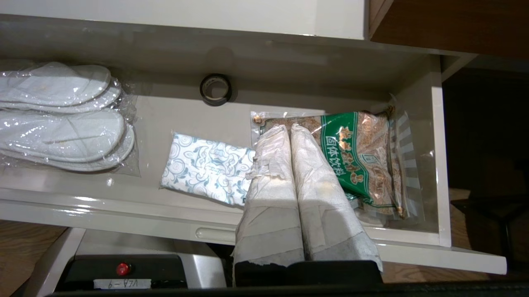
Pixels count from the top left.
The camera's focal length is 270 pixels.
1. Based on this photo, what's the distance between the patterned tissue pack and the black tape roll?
About 6.7 in.
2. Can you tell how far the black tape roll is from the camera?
About 21.2 in.
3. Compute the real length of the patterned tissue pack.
About 5.8 in.
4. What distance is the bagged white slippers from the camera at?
About 19.6 in.
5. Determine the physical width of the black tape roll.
About 2.4 in.
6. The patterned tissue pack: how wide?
About 3.9 in.
